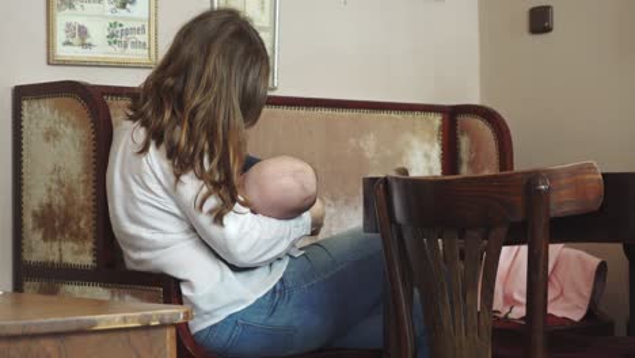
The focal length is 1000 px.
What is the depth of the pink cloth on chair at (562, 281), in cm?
309.0
